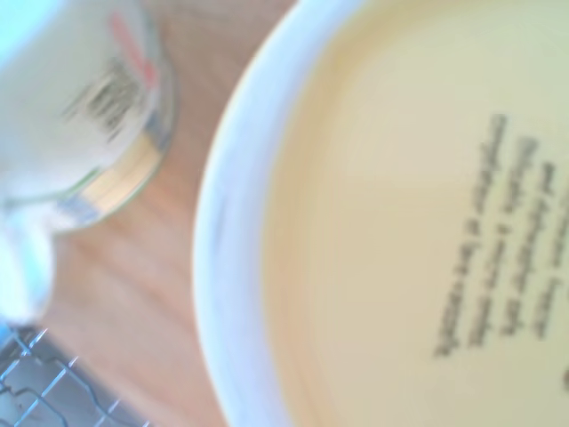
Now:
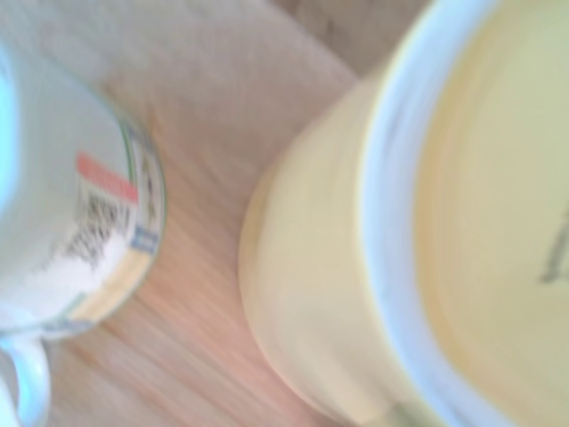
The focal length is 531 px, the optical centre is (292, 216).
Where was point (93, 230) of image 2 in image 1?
[112, 98]
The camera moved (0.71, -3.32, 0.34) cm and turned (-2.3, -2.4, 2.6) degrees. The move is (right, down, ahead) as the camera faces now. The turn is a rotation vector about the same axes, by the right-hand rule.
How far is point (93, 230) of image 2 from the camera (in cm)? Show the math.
In image 1: (112, 98)
Lens distortion: small
Without the rotation = (112, 98) rotated by (2.3, 2.4, -2.6) degrees = (129, 85)
Disparity in y = 85 - 230 = -145 px
Pixels from centre = 85 - 216 = -131 px
Depth = (focal length * move down - pixels from centre * move ahead) / disparity = (531 * (-3.32) - (-131) * 0.34) / (-145) = (-1762.92 - (-44.54)) / (-145) = -1718.38 / (-145) = 11.9 cm
